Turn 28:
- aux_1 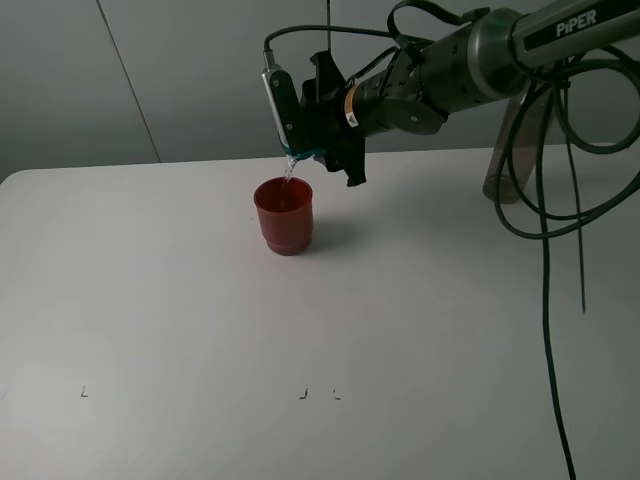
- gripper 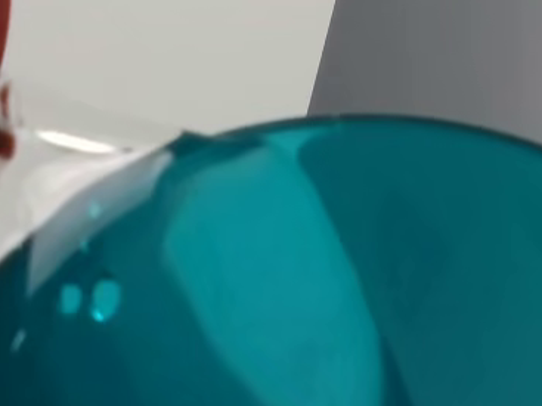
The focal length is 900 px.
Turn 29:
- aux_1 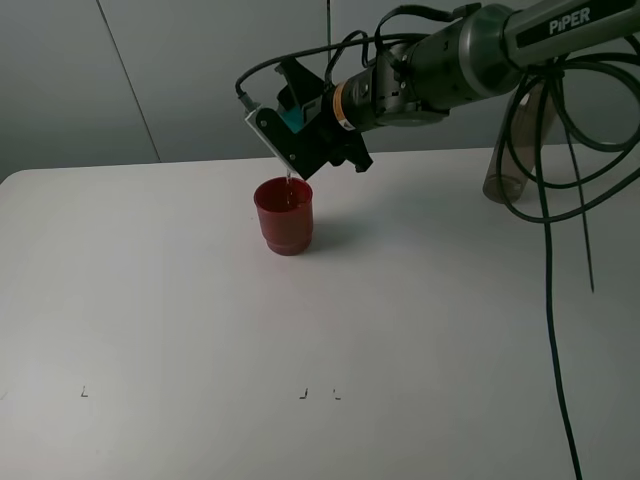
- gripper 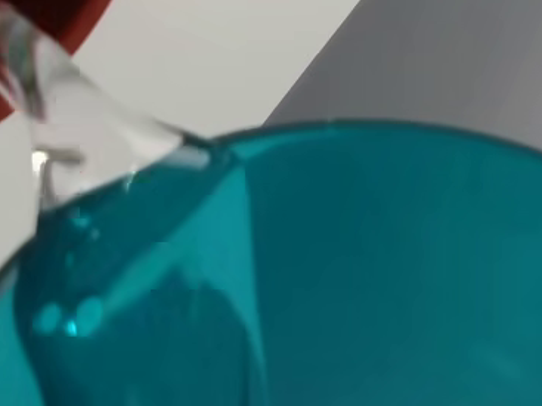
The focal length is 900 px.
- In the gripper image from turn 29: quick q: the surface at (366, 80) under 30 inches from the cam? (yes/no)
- yes
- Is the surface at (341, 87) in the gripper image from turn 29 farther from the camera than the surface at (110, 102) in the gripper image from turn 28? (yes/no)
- yes
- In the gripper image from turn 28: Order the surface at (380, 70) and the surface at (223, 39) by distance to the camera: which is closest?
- the surface at (223, 39)
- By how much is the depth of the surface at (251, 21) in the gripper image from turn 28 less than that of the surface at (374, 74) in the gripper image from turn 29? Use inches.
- 7.2 inches
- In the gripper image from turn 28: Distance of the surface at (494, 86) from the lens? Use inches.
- 18.0 inches
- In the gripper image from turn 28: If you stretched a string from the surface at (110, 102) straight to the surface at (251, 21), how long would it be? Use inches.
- 2.2 inches
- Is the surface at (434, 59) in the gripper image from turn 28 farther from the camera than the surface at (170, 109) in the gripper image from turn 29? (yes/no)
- yes
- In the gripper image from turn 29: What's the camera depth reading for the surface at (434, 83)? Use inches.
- 18.0 inches
